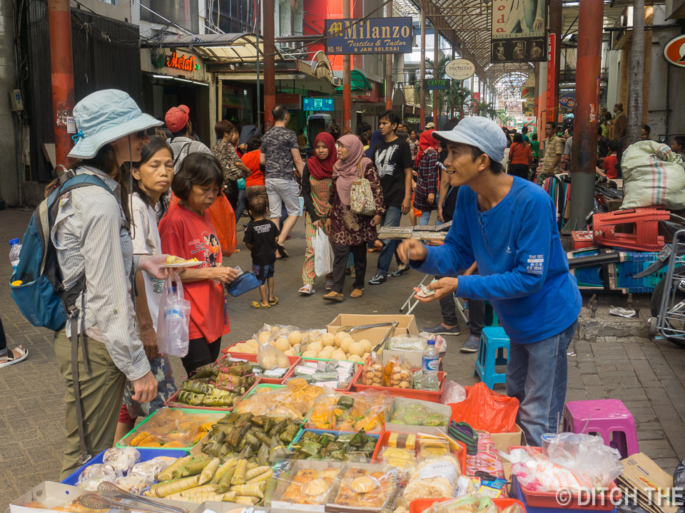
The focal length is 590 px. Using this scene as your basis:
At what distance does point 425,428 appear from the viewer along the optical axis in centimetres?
291

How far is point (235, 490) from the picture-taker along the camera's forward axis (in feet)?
8.27

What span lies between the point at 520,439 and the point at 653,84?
597 inches

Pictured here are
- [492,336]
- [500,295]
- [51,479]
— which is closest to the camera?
[500,295]

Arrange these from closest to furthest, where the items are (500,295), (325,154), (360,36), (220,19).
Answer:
1. (500,295)
2. (325,154)
3. (360,36)
4. (220,19)

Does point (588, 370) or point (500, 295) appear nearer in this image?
point (500, 295)

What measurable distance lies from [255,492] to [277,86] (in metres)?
22.7

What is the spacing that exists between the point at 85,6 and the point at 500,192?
1304 cm

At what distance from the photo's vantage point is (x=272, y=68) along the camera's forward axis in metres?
12.3

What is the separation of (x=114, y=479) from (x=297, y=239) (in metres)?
9.41

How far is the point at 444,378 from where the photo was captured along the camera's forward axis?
3.66 metres

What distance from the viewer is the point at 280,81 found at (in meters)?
23.3

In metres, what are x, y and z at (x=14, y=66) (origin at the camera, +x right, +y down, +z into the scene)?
(-6.79, -3.94, 12.44)

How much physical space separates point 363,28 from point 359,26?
0.99 feet

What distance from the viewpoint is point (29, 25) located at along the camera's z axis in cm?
1224

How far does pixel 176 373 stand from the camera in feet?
17.1

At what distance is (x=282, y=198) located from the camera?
902 centimetres

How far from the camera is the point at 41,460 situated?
3.83 meters

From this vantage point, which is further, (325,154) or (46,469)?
(325,154)

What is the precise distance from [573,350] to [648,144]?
2.54 m

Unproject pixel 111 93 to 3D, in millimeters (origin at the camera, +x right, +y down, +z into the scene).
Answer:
(-1002, -708, 2595)

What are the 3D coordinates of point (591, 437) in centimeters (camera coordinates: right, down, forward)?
(115, 84, 271)

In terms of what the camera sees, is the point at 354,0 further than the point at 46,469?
Yes
